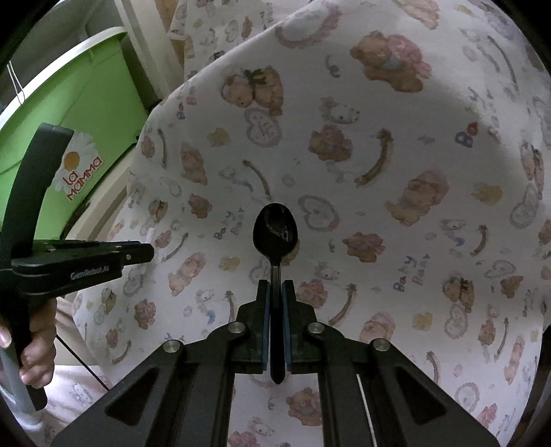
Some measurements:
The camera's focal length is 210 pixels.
[request] Of the black plastic spoon at (274, 231) and the spot at pixel (412, 208), which is a longer way from the camera?
[reply] the black plastic spoon at (274, 231)
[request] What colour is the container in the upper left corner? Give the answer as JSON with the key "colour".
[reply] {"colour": "green"}
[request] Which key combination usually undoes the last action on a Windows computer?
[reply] Ctrl + Z
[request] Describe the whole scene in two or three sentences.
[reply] A black spoon is at the tips of a dark gripper, in front of a pale cloth printed with teddy bears and other small designs. On the left, a hand holds a black device, and part of a green container can be seen behind it.
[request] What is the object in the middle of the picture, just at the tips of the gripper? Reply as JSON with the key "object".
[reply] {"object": "spoon"}
